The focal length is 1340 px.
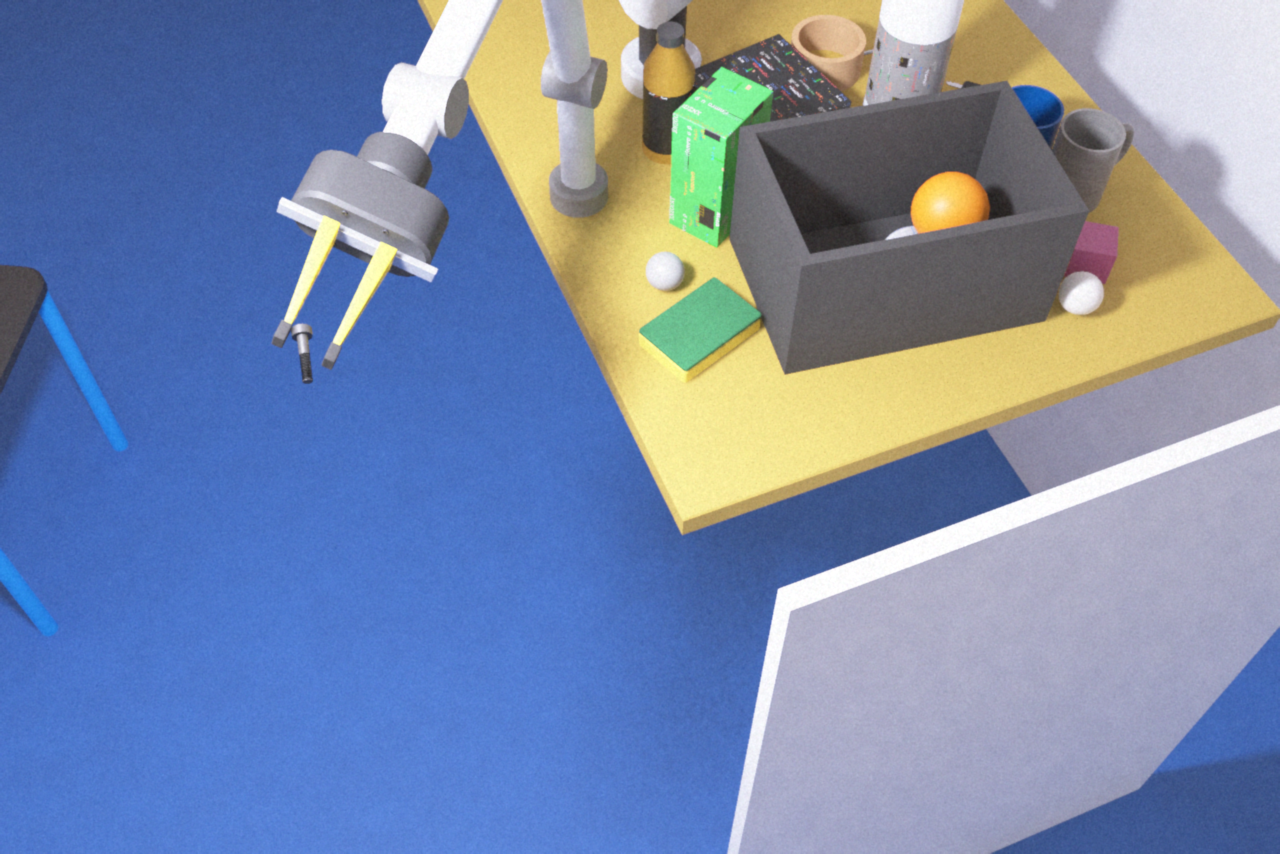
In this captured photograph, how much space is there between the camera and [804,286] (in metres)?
1.306

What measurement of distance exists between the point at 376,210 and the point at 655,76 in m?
0.565

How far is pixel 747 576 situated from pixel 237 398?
1028 millimetres

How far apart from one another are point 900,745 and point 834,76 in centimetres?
80.6

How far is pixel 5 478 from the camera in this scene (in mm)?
2444

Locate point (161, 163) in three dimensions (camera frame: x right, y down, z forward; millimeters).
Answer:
(-1043, -574, 2922)

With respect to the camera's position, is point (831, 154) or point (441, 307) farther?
point (441, 307)

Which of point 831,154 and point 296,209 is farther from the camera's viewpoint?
point 831,154

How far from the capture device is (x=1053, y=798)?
6.342 ft

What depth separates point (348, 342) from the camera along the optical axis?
263.6 centimetres

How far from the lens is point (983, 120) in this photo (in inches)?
57.48

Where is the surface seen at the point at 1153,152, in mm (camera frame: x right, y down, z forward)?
(701, -375, 1829)

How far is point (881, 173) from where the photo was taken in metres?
1.486

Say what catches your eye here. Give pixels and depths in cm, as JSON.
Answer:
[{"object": "bottle", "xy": [665, 90], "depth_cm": 151.1}, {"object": "sponge", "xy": [699, 329], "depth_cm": 142.0}]

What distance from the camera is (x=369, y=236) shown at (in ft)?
3.441

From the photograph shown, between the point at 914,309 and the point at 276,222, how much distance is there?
180.6 cm

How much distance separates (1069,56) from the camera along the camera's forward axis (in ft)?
6.360

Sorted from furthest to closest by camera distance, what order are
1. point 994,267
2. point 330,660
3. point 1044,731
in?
point 330,660, point 1044,731, point 994,267
